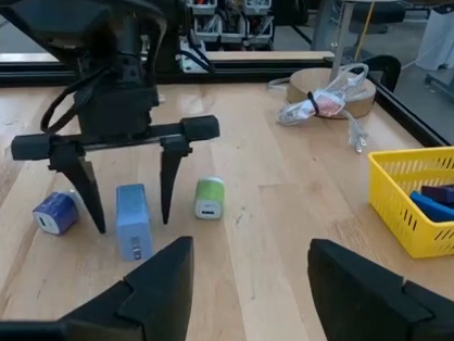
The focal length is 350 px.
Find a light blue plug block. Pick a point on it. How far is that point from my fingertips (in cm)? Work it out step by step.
Where the fingertips would meet: pixel (249, 249), depth ≈ 10.9 cm
Light blue plug block: pixel (133, 229), depth ≈ 30.1 cm
Forward = object depth − fingertip depth = 30.1 − 10.9 = 19.2 cm
Right of the fingertips ≈ -8.1 cm
Down from the fingertips ≈ 1.6 cm
Straight-line distance = √(forward² + right² + down²) = √(19.2² + (-8.1)² + 1.6²) = 20.9 cm
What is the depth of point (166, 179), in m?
0.34
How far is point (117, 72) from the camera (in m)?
0.28
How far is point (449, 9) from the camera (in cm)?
283.7
